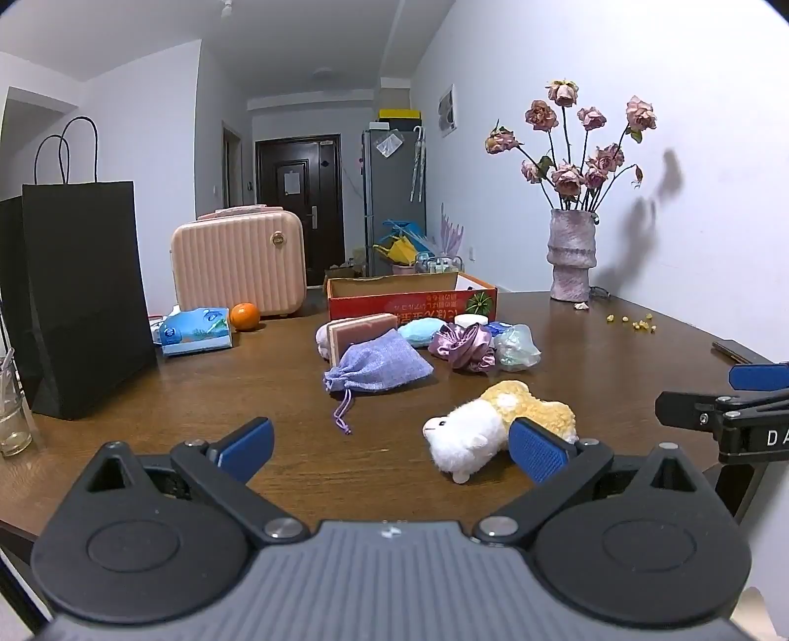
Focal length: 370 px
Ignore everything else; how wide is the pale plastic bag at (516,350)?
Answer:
5.9 cm
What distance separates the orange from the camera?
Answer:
72.0 cm
